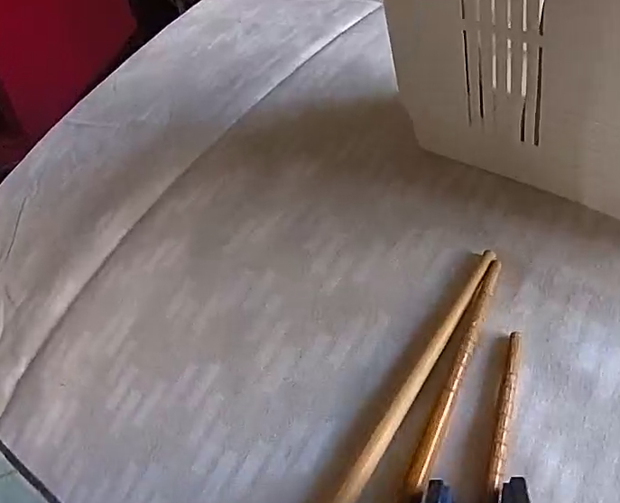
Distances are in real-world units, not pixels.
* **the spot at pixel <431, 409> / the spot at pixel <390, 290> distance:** 4.0 centimeters
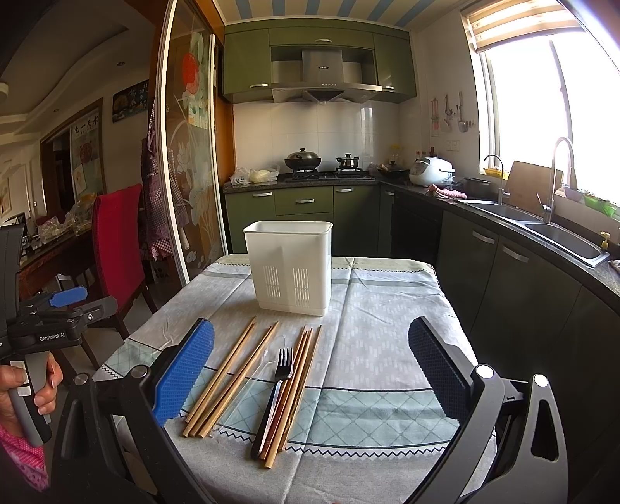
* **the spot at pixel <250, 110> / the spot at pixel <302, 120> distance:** 54.2 centimeters
